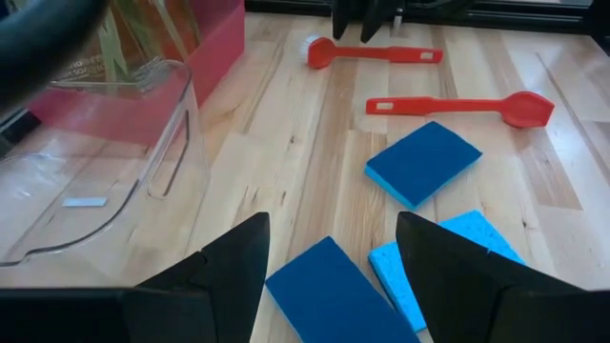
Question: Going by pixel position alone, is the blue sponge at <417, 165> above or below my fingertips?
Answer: In the picture, the blue sponge at <417, 165> is above the fingertips.

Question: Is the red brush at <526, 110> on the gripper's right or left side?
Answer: Right!

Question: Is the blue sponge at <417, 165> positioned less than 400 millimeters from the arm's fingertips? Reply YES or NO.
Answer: YES

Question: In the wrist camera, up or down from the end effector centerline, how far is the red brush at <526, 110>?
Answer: Just 8 millimeters up.

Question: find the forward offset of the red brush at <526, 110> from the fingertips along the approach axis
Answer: Still 240 millimeters.

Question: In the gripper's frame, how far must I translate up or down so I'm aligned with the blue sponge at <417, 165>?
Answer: Go 37 millimeters down.

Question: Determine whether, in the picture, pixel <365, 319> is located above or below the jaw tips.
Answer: Pixel <365, 319> appears below the jaw tips in the picture.

